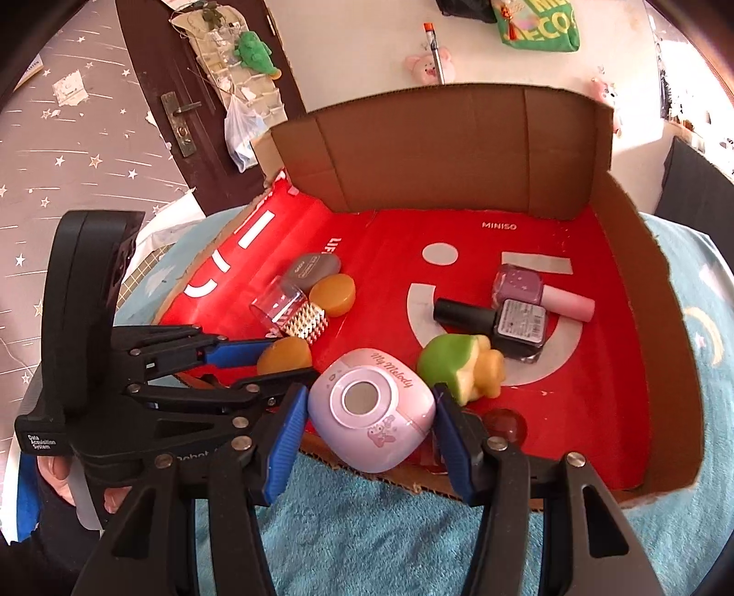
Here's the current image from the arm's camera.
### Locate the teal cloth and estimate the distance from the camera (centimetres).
(367, 540), 11.6 cm

